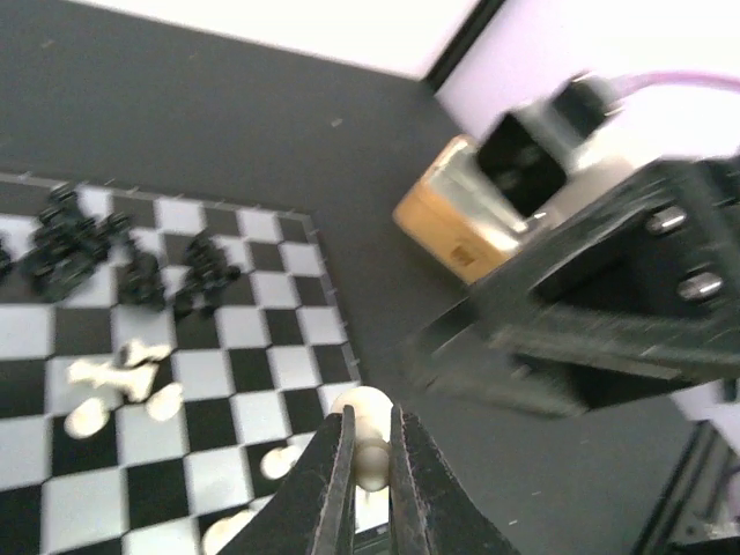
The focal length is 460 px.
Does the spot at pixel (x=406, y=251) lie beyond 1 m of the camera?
nope
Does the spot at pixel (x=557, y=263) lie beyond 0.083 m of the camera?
yep
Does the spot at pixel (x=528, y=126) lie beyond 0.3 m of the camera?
nope
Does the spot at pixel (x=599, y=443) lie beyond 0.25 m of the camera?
yep
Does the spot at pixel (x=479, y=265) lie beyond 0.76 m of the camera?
nope
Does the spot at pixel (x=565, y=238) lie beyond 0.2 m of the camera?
nope
